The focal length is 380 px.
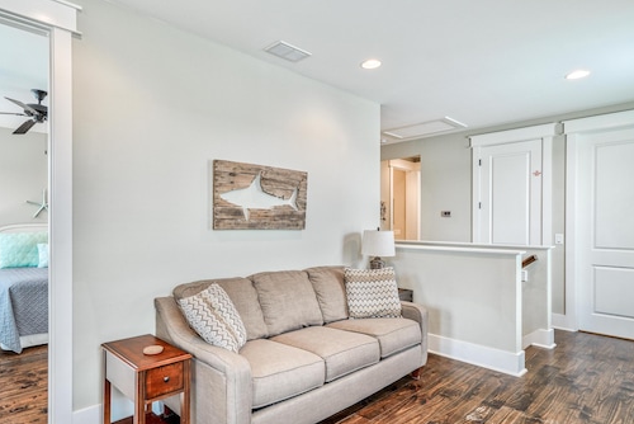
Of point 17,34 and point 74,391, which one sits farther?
point 17,34

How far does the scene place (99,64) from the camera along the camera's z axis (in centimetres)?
222

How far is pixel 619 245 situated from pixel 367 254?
3.11m

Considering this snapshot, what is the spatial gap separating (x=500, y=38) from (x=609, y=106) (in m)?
2.64

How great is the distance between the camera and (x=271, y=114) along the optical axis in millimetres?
3285

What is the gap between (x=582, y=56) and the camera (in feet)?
10.9

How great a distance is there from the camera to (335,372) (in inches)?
91.4

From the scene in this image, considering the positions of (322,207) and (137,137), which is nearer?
(137,137)

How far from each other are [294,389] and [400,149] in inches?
197

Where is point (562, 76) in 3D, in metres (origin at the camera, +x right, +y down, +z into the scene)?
(2.24, -1.24, 3.77)

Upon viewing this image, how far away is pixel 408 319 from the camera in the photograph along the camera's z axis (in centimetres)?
323

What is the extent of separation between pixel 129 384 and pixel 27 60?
9.76ft

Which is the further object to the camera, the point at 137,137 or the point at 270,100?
the point at 270,100

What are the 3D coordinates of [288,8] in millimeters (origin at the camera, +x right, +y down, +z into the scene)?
(-190, -1286, 2445)

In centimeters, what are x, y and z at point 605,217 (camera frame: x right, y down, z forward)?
(335, 8, 477)

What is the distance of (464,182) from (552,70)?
7.47 ft

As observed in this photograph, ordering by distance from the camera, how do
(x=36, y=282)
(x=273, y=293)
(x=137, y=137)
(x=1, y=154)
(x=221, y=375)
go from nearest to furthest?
(x=221, y=375) → (x=137, y=137) → (x=273, y=293) → (x=36, y=282) → (x=1, y=154)

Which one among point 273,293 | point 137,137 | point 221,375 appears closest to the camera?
point 221,375

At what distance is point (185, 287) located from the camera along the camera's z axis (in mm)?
2463

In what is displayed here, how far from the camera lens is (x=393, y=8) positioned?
2.49 metres

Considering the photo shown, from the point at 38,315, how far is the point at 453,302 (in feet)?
13.8

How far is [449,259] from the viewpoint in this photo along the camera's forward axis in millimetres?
3808

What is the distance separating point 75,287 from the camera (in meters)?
2.07
